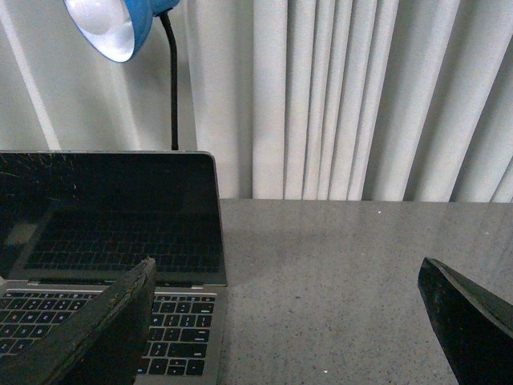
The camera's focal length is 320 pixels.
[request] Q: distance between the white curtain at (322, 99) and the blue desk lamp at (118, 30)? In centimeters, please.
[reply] 30.4
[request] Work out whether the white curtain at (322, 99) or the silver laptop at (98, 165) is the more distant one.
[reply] white curtain
